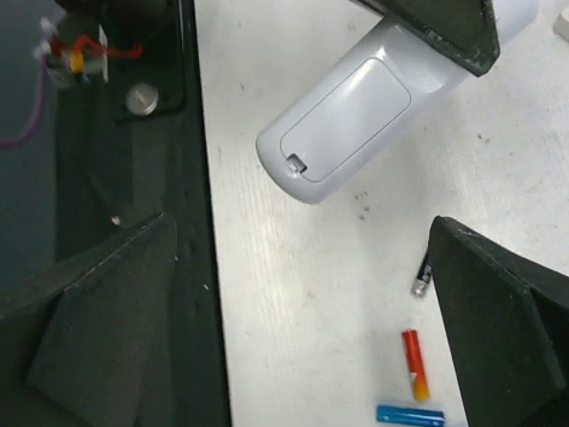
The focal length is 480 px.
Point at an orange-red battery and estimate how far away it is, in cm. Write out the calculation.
Position in the image: (421, 390)
Endpoints: (408, 329), (422, 400)
Span in pixels = sqrt((422 - 408)^2 + (400 - 329)^2) = 72 px
Real span ≈ 4.5 cm
Depth = focal length * real span / span in pixels = 480 * 4.5 / 72 = 30.0 cm
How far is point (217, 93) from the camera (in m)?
0.410
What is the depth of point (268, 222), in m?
0.366
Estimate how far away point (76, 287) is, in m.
0.088
